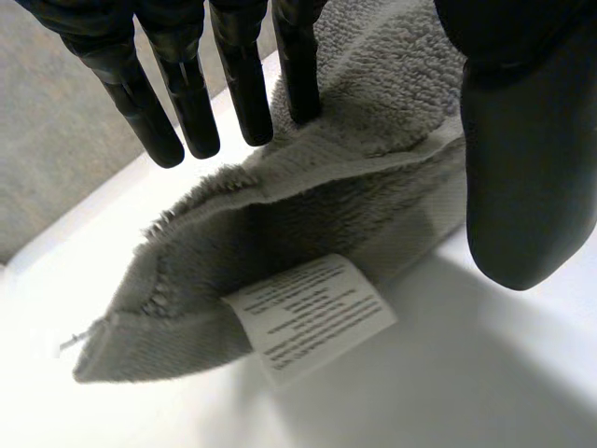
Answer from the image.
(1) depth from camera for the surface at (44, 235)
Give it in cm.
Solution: 58.0
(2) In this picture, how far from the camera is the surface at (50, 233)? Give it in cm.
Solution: 57.3
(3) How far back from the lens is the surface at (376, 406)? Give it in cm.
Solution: 17.9
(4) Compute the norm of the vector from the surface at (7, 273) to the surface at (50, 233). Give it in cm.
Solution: 7.8
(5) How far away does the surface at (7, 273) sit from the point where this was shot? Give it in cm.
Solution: 53.3
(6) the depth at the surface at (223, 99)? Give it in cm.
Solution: 60.5
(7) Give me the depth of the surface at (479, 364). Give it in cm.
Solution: 17.1
